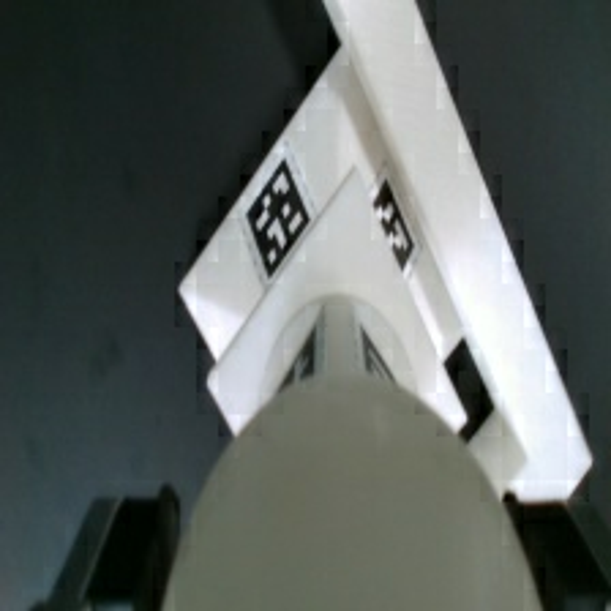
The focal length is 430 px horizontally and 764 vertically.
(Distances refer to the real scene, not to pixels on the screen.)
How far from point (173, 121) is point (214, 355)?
5.7cm

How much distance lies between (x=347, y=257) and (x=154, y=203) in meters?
0.096

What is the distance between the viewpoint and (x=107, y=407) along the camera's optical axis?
192 millimetres

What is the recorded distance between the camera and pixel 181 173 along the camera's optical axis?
0.586 feet

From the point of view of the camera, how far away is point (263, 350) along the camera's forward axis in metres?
0.127

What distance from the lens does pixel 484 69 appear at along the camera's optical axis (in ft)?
0.581

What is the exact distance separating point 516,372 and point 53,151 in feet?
0.623

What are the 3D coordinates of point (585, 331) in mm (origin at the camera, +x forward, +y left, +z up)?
(195, -124, -8)

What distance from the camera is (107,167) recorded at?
0.177 metres

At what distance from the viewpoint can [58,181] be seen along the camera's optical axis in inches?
6.98

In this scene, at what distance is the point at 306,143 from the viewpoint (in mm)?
166

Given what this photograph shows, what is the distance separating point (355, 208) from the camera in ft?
0.399

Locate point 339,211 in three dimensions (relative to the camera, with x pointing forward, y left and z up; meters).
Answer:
(0.122, -0.008, 0.014)

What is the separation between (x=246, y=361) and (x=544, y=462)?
12.2cm

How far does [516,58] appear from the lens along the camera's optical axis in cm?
17.7

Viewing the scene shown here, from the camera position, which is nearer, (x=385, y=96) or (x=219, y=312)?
(x=385, y=96)

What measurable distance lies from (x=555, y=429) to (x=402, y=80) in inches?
3.85

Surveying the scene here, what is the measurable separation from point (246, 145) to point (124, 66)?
51 mm

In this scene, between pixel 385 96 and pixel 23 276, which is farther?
pixel 23 276

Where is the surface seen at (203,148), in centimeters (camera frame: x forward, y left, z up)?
(17.8, 4.4, 3.5)

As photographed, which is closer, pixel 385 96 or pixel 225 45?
pixel 385 96
